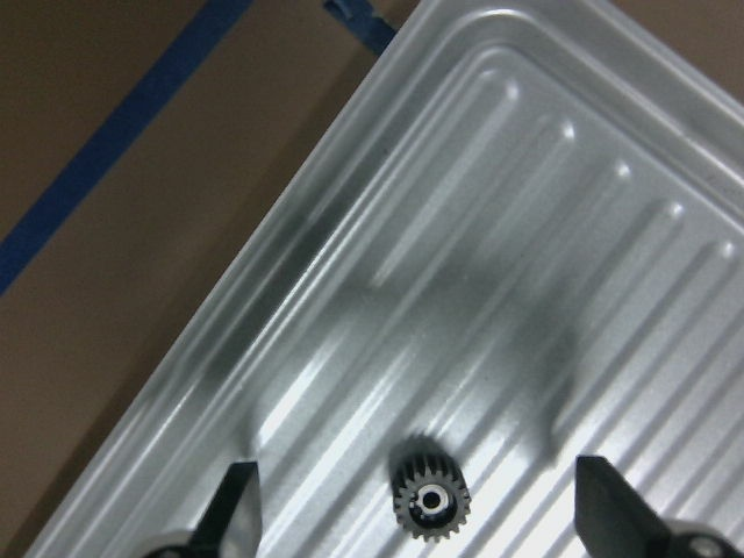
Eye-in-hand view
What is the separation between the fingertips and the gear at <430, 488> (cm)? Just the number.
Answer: 1.1
